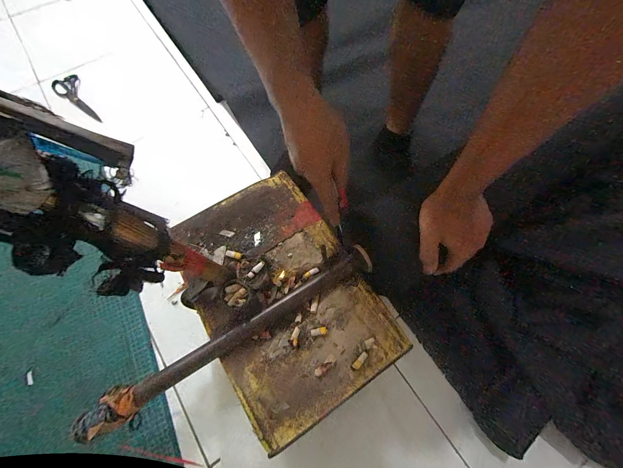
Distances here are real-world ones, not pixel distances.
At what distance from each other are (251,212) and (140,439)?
472mm

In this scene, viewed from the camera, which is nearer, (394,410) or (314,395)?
(314,395)

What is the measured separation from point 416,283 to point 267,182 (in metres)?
0.46

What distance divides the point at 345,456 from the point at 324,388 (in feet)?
0.91

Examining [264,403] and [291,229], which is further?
[291,229]

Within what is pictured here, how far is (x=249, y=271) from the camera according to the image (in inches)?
14.78

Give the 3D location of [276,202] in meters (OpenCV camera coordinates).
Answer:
(-0.057, -0.052, 0.446)

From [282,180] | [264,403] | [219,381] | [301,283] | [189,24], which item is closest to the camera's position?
[264,403]

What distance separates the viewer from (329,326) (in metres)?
0.38

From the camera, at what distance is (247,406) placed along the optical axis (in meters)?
0.34

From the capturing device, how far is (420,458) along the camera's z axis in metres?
0.51

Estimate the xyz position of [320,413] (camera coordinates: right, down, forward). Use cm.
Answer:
(1.2, 22.3, 33.7)

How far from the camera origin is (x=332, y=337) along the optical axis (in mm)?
370

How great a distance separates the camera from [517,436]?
19.26 inches

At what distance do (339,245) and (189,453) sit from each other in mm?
484

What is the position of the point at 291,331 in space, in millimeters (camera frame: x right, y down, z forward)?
(-27, 135, 374)

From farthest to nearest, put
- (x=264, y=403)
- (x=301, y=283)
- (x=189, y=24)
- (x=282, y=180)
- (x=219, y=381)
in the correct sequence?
(x=189, y=24)
(x=219, y=381)
(x=282, y=180)
(x=301, y=283)
(x=264, y=403)

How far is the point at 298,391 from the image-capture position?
0.35 metres

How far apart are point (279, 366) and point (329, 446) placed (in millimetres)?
290

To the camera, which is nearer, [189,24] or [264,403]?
[264,403]

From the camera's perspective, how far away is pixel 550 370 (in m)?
0.55

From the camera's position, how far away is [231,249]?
16.22 inches

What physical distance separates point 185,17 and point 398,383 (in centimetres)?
116.2
